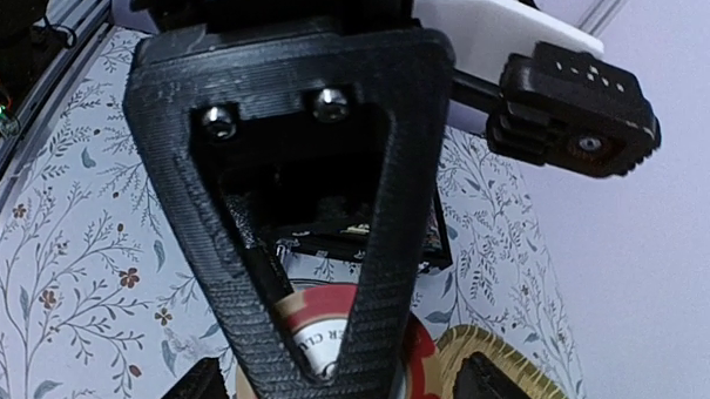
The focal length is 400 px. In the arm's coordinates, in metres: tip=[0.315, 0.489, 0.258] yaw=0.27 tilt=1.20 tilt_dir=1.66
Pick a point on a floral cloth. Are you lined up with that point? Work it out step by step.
Floral cloth: pixel (93, 315)
Where the gripper would land if lowered vertically: (341, 376)
Offset right in the picture ≈ -0.111 m
Offset up in the picture ≈ 0.073 m
Picture right, in the arm's axes = (cos(yaw), sin(yaw)) = (cos(0.27), sin(0.27)) = (0.964, 0.267)
Picture up, in the arm's axes = (-sin(yaw), cos(yaw)) = (-0.267, 0.964)
Move = offset right · picture right + offset up · picture up = -0.111 · (0.964, 0.267) + 0.073 · (-0.267, 0.964) = (-0.126, 0.041) m
Goal = tip + move = (0.315, 0.489) + (-0.126, 0.041) = (0.189, 0.530) m
Distance to move = √((-0.126)² + 0.041²) = 0.133 m
Lined up (within 0.02 m)? 0.133 ≥ 0.02, so no
